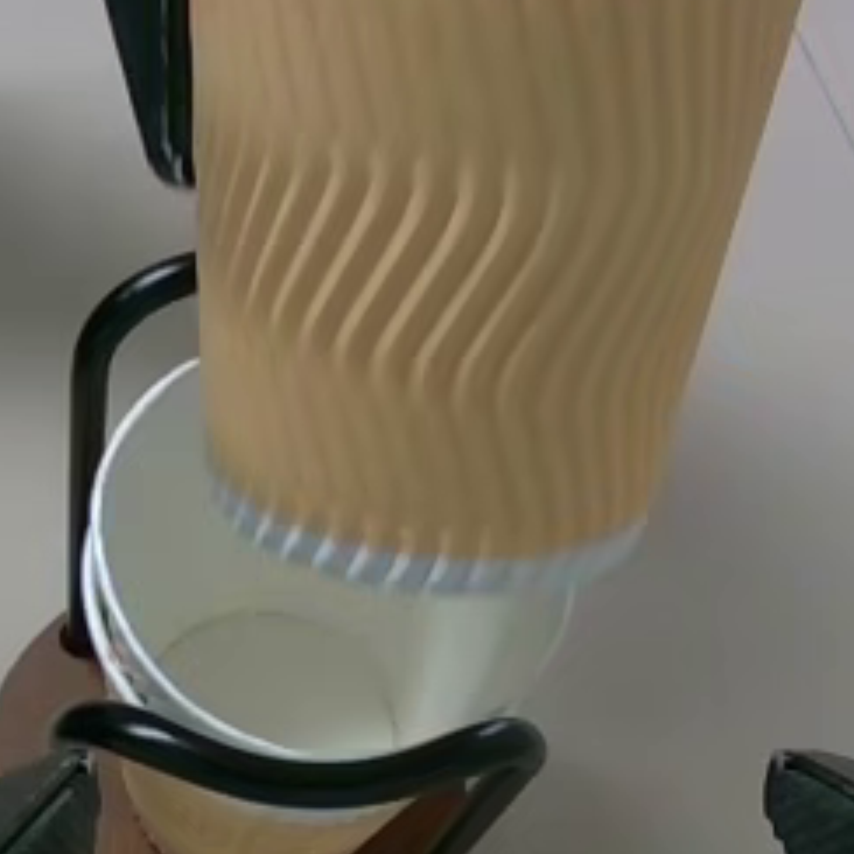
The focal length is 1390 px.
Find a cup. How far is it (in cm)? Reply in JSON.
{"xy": [495, 22], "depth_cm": 11.9}
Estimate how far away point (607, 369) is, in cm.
14.5
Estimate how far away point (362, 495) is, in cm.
15.5
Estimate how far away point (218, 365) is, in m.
0.160
